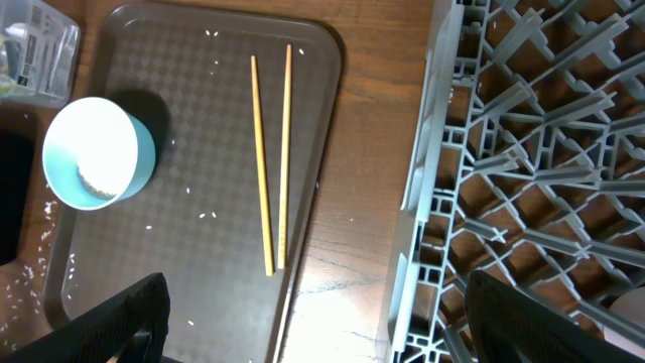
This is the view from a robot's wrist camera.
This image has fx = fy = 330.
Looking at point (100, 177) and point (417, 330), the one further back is point (100, 177).
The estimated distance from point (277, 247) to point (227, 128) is 143 millimetres.
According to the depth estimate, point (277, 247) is 348 millimetres from the camera.
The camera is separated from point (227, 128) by 365 millimetres.
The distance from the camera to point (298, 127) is 350 millimetres.
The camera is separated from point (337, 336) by 339 millimetres.
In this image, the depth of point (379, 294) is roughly 333 millimetres.
